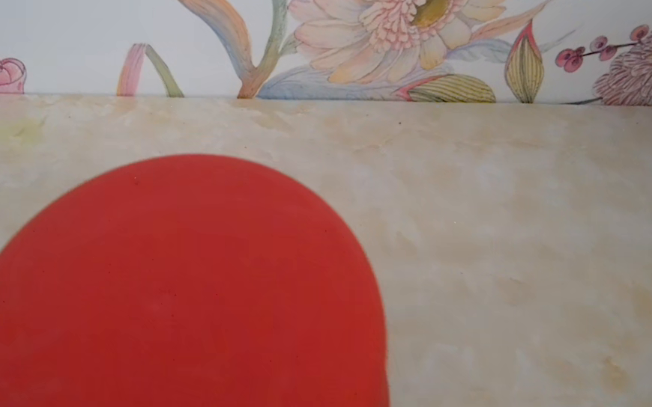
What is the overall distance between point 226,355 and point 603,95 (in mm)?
387

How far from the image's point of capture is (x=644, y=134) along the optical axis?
36.9cm

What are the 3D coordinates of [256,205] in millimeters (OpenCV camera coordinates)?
(-12, 0, 82)

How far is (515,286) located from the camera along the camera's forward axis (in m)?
0.265

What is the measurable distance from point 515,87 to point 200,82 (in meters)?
0.213

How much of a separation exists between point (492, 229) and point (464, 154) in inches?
2.20

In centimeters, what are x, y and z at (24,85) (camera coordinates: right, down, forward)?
(-19.7, -7.2, 29.9)

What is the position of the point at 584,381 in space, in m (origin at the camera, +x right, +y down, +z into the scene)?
(0.106, 0.070, 0.238)

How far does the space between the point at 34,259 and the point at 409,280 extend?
0.205 m

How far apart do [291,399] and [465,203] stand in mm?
249

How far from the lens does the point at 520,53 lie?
0.348 meters

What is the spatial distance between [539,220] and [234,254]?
0.842ft

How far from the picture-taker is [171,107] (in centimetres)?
31.6

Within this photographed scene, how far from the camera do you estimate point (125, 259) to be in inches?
2.85

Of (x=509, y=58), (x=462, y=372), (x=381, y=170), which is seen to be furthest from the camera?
(x=509, y=58)

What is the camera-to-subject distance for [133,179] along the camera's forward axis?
8.3 cm

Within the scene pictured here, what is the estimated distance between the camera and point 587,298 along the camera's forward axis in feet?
0.879

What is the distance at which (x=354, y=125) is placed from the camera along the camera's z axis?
13.02 inches

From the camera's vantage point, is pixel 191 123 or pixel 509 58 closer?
pixel 191 123

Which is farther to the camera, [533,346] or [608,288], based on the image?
[608,288]

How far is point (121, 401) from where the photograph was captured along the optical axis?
0.061m

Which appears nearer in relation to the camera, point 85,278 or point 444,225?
point 85,278

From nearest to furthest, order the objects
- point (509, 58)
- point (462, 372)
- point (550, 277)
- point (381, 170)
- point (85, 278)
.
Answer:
1. point (85, 278)
2. point (462, 372)
3. point (550, 277)
4. point (381, 170)
5. point (509, 58)
